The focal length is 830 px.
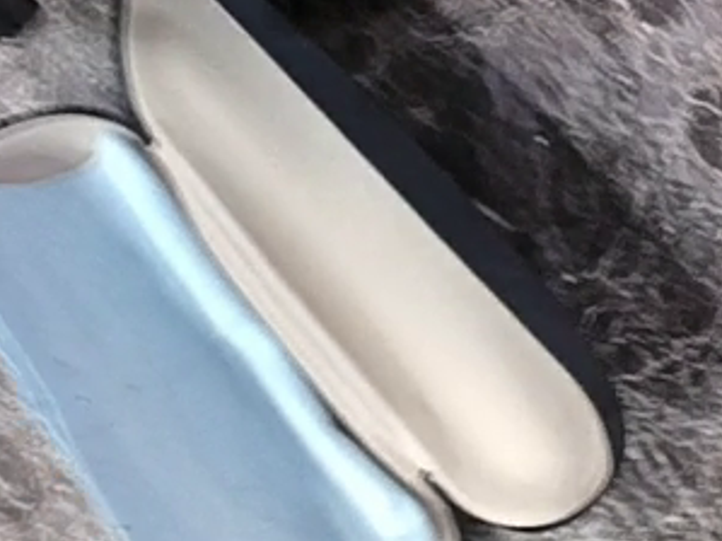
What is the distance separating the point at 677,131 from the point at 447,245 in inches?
2.90

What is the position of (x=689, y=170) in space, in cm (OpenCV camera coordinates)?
(7.6, -2.2, 18.0)

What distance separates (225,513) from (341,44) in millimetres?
119

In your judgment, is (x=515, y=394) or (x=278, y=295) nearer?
(x=515, y=394)

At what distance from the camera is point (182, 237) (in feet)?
0.678

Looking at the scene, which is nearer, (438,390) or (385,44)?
(438,390)

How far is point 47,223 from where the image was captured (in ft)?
0.647

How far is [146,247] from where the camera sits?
0.205m

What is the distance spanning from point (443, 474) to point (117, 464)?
7.1 centimetres

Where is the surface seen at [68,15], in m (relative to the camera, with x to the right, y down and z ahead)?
(-0.090, -0.078, 0.236)

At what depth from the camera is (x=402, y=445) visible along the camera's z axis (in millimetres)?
187

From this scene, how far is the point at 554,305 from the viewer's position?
0.144m

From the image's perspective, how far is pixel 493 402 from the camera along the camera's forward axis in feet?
0.552

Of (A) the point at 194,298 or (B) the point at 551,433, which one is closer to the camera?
(B) the point at 551,433

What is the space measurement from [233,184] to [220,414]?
5.6 centimetres

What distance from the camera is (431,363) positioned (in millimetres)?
179

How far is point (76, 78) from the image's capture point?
23.3 cm
